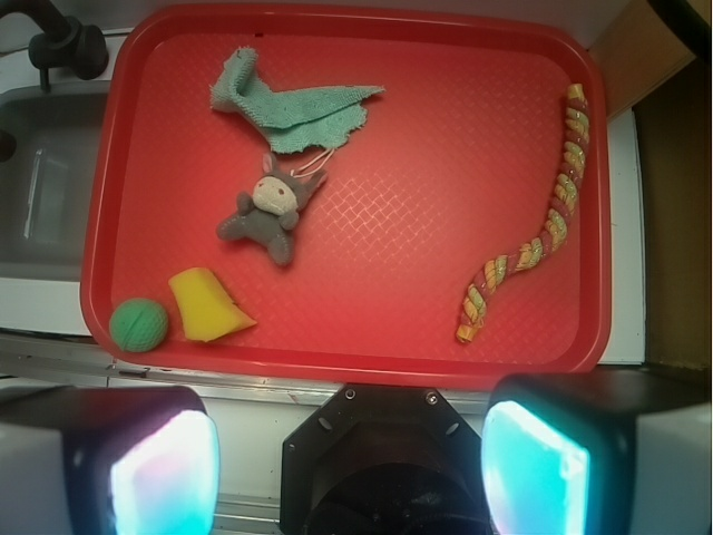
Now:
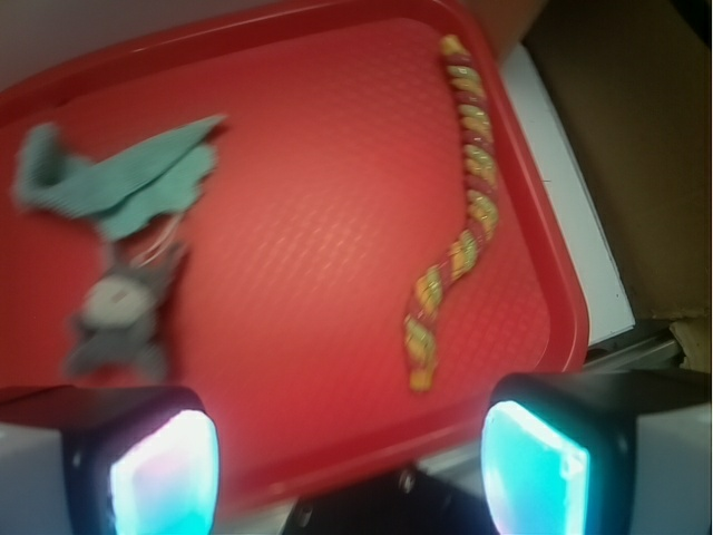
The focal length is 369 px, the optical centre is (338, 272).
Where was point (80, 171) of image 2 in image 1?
[264, 93]
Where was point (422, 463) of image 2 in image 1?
[446, 392]
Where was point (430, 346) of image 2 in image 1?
[481, 311]
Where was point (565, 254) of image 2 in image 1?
[608, 282]
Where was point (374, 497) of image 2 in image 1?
[402, 403]
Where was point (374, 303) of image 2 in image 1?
[449, 267]
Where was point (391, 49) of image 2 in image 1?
[528, 80]
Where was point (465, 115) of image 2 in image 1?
[568, 150]
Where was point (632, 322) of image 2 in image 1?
[641, 359]
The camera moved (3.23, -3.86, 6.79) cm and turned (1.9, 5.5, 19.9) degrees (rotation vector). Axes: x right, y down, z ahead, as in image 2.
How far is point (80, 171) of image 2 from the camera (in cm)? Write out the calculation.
Same point in image 1: (264, 93)
Lens distortion: too large to triangulate
Estimated depth ≈ 22.7 cm
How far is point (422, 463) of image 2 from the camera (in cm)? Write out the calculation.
Same point in image 1: (446, 392)
Lens distortion: small
Without the rotation = (446, 392) rotated by (-1.9, -5.5, -19.9) degrees = (445, 365)
Disparity in y = 365 - 463 = -98 px
Pixels from centre = 365 - 272 = 93 px
Depth = (focal length * move down - pixels from centre * move ahead) / disparity = (369 * (-3.86) - 93 * 6.79) / (-98) = (-1424.34 - 631.47) / (-98) = -2055.81 / (-98) = 21.0 cm
